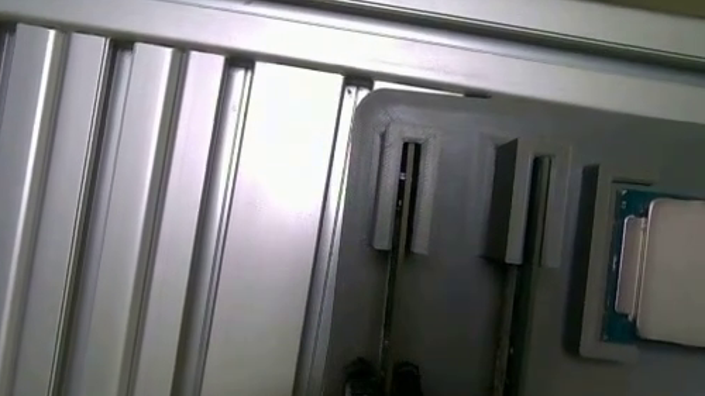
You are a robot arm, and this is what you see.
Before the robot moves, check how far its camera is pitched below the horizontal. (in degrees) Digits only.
88
